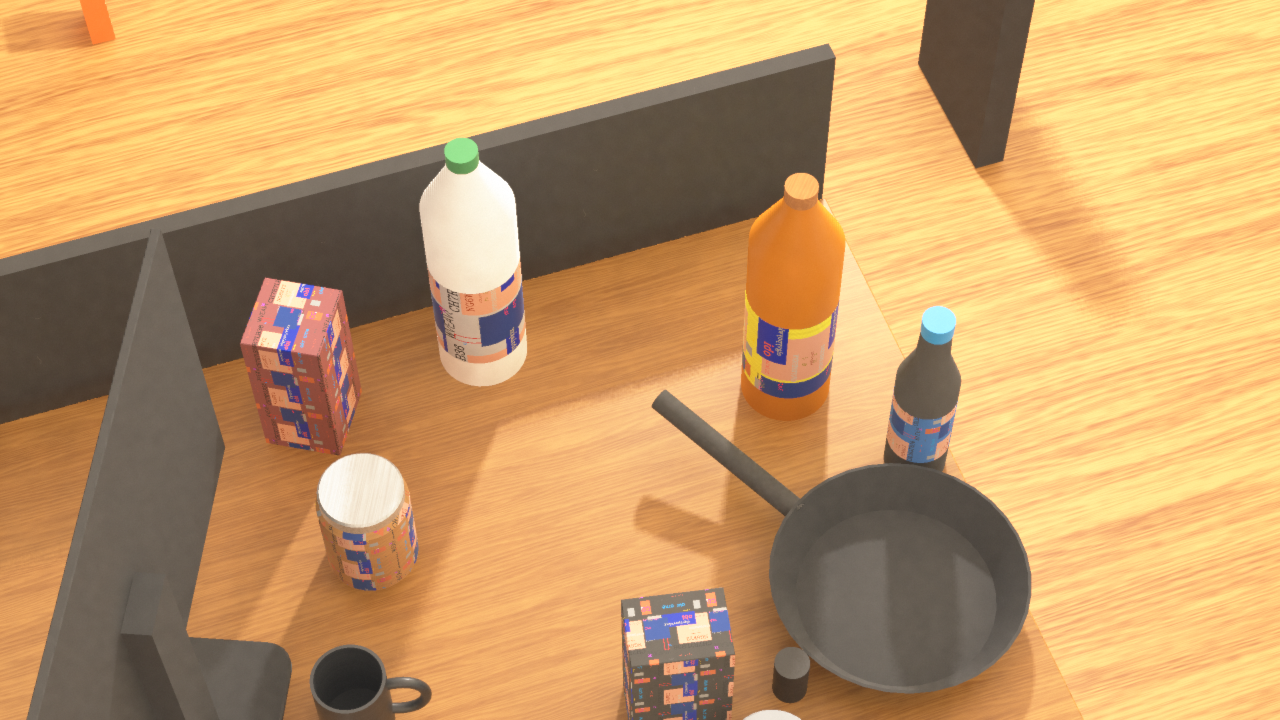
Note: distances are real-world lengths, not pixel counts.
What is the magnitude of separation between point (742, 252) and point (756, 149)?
107 mm

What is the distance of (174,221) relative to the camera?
2.114 meters

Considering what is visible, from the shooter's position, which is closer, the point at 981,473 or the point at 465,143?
the point at 465,143

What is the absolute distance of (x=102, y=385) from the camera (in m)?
2.259

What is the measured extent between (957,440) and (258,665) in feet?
4.716

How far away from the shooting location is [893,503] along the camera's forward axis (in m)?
2.133

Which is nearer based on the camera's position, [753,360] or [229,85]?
[753,360]

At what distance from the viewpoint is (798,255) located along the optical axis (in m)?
1.997

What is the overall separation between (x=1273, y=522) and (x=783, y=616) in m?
1.346

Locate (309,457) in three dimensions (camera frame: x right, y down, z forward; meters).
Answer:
(-0.321, 0.095, 2.179)

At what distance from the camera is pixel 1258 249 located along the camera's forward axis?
3.413 m

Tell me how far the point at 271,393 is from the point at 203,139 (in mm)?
1530

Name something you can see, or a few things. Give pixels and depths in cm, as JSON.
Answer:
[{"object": "jar", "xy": [366, 522], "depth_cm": 200.0}, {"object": "bottle", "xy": [791, 303], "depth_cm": 203.9}]

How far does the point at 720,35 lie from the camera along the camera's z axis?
3670mm

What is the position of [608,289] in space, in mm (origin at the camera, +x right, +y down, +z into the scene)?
(-32, -72, 2292)

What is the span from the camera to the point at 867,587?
2089 millimetres

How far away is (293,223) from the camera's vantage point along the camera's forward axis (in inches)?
84.88

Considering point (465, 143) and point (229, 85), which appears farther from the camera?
point (229, 85)
